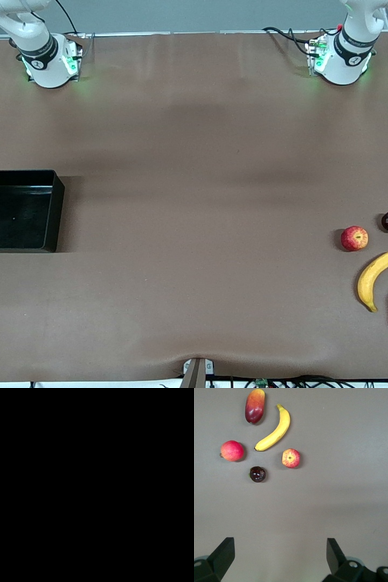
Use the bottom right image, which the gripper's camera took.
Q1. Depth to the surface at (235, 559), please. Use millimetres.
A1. The camera is separated from the surface at (235, 559) by 663 millimetres.

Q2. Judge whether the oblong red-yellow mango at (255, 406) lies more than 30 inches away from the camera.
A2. no

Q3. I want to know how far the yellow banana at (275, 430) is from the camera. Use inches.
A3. The range from the camera to the yellow banana at (275, 430) is 22.6 inches.

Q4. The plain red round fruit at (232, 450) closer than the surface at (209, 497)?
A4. yes

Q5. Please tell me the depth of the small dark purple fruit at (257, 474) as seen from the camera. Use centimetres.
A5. The distance between the lens and the small dark purple fruit at (257, 474) is 57.0 centimetres.

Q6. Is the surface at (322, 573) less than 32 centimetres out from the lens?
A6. no

